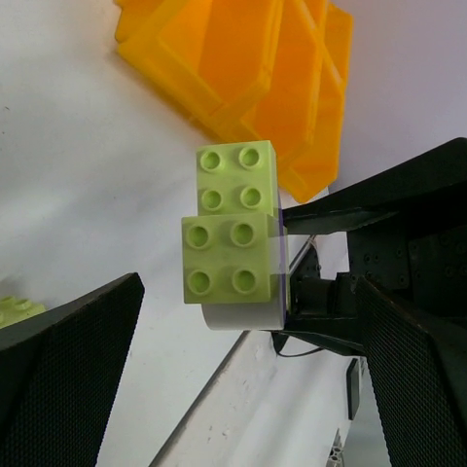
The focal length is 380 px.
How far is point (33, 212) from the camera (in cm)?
24.9
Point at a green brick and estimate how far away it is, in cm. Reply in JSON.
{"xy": [229, 255], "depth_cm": 14.1}
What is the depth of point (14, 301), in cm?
22.7
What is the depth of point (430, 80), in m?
0.632
